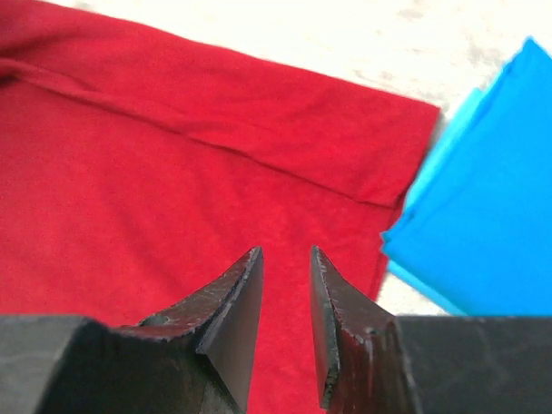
Moving the folded teal-blue t-shirt located at [508, 196] toward the red cloth located at [136, 160]: is that a move to the left or to the right in this view? Answer: Left
Does the gripper overshoot the red cloth located at [136, 160] with its fingertips when it advances 7 cm in its pointing direction? Answer yes or no. Answer: No
